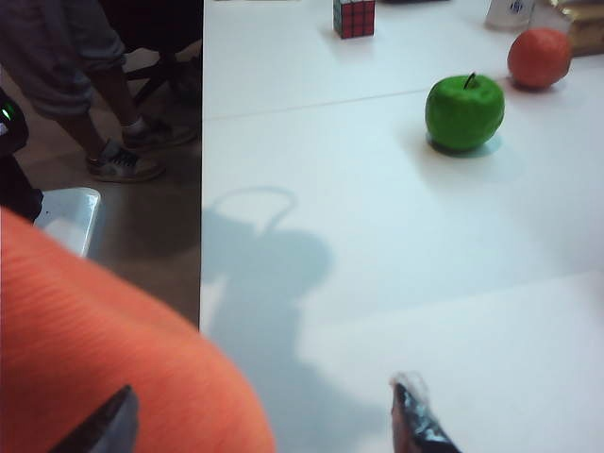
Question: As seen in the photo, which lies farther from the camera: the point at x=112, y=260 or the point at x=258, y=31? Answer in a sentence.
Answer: Comparing how far the point at x=112, y=260 and the point at x=258, y=31 are from the camera, the farther is the point at x=112, y=260.

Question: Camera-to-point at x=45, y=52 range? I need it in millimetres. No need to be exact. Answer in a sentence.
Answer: The depth at the point at x=45, y=52 is 1216 millimeters.

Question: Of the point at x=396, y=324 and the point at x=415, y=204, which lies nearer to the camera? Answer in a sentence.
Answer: Of the point at x=396, y=324 and the point at x=415, y=204, the camera is closer to the point at x=396, y=324.

